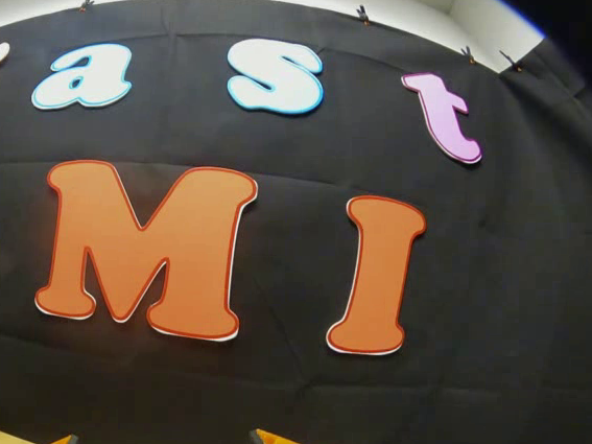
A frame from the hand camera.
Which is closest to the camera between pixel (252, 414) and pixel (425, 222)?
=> pixel (252, 414)
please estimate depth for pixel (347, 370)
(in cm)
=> 52.4 cm
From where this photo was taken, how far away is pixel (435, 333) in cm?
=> 56.9 cm
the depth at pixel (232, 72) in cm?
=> 59.0 cm
